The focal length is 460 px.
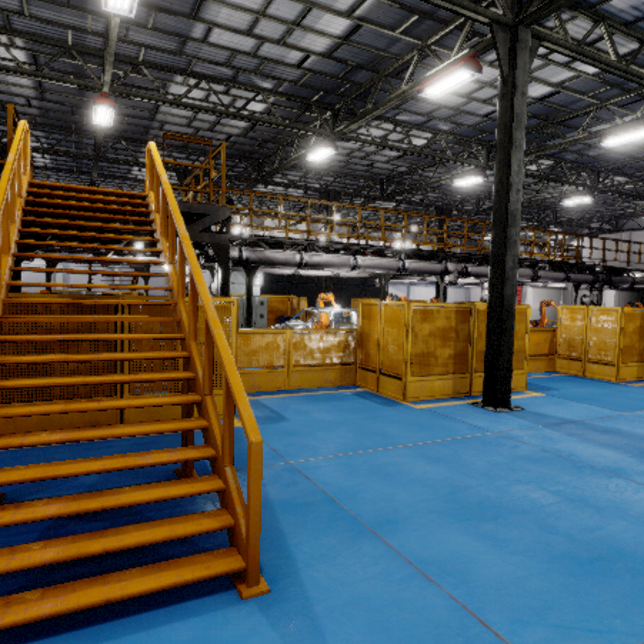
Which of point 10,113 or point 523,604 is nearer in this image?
point 523,604

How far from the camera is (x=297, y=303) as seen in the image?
2458 centimetres

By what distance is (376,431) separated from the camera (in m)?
8.04

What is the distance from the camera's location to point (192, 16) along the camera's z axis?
11.2 metres

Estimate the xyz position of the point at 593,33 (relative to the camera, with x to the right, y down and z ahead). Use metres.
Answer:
(6.84, -7.33, 11.99)

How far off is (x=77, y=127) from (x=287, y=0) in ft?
41.8

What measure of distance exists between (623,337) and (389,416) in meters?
9.45

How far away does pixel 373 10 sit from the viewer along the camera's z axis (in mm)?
10989

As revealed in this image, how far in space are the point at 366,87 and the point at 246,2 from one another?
5216 mm

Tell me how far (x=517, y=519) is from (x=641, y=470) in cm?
295

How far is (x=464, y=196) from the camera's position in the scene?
30.9m

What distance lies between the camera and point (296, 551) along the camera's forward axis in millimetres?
4179

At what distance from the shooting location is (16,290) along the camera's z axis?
7.93 m

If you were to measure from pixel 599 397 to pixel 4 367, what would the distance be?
1285 cm

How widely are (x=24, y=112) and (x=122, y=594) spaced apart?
66.2 ft

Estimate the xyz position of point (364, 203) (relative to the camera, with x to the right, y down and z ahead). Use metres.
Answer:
(2.54, -7.30, 28.28)

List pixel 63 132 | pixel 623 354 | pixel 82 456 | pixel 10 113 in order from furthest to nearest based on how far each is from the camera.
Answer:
pixel 63 132, pixel 623 354, pixel 10 113, pixel 82 456

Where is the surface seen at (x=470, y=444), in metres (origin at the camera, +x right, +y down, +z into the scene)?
(2.38, 1.99, 7.57)

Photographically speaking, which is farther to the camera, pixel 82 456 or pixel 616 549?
pixel 82 456

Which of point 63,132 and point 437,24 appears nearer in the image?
point 437,24

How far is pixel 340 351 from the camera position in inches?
470

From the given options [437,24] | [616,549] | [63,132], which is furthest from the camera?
[63,132]

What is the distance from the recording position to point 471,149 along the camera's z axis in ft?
68.4
